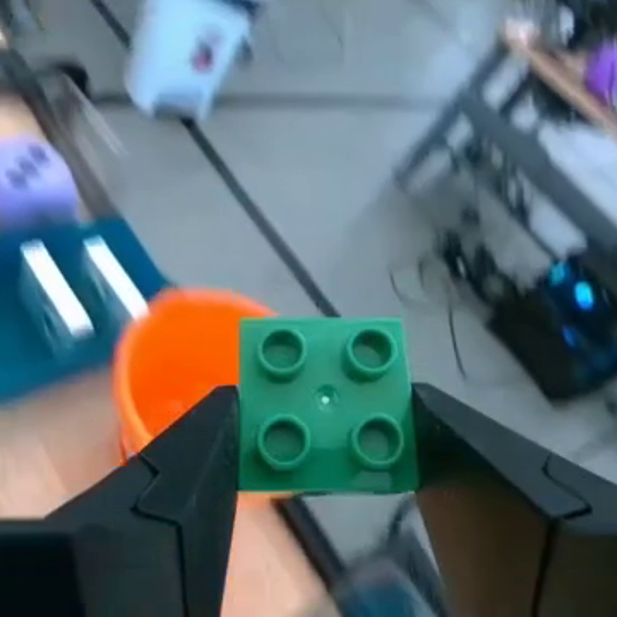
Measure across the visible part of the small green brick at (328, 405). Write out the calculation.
Real span ≈ 3.1 cm
Edges: (328, 319), (328, 489)
Span in the image = 489 - 319 = 170 px
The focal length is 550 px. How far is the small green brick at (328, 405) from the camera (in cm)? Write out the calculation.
Depth = focal length · real span / span in the image = 550 · 3.1 / 170 = 10.0 cm
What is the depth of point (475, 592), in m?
0.075
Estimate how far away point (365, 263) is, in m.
2.279
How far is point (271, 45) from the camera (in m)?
3.107
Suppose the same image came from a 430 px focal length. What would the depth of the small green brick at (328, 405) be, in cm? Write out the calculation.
Depth = focal length · real span / span in the image = 430 · 3.1 / 170 = 7.8 cm
